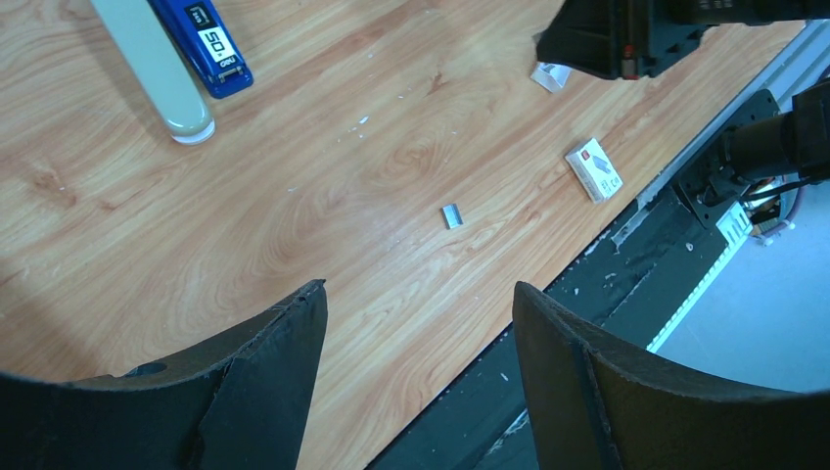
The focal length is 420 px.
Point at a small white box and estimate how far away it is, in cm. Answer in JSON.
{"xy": [589, 161], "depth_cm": 38.9}
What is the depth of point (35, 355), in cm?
25.6
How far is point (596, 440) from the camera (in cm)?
7.9
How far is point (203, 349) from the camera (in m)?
0.086
